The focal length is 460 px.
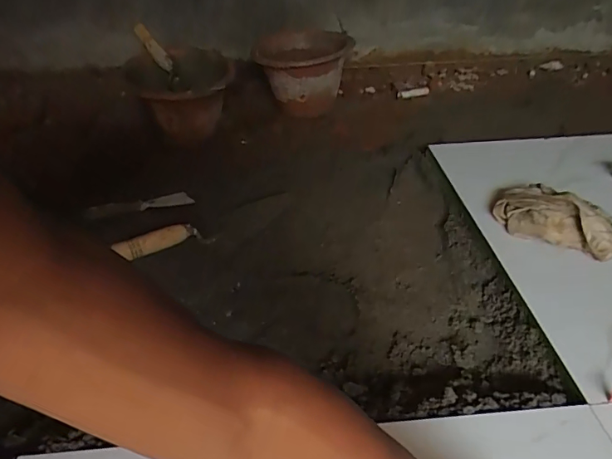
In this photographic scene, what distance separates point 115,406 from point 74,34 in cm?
116.9

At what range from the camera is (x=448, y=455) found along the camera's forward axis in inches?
18.28

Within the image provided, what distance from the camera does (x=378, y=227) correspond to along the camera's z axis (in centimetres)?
82.1

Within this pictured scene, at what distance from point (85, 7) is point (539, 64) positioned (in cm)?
119.6

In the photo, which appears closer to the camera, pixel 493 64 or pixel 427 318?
pixel 427 318

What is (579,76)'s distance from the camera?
130.4 cm

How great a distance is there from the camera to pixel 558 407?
49.6 centimetres

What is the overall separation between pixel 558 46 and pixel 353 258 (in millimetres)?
1063

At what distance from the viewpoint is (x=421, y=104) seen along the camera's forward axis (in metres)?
1.26

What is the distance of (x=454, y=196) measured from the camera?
83.7cm

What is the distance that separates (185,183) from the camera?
1270 millimetres

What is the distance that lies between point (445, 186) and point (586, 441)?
48.5 centimetres

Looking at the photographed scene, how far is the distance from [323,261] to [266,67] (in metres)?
0.53

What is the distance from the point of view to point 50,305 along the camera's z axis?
0.20 meters

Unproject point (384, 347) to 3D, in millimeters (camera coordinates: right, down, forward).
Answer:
(104, 157, 618)

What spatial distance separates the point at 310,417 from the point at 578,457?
33.9 centimetres

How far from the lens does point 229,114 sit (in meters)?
1.19

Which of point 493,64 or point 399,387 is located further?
point 493,64

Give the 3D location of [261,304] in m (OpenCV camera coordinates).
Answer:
(-0.067, 0.112, 0.698)

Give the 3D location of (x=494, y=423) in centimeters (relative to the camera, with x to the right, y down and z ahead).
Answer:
(19.9, 20.5, 48.7)

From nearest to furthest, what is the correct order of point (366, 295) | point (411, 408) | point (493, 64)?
1. point (411, 408)
2. point (366, 295)
3. point (493, 64)

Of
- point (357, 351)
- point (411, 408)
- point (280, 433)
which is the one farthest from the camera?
point (357, 351)

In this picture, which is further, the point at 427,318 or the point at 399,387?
the point at 427,318
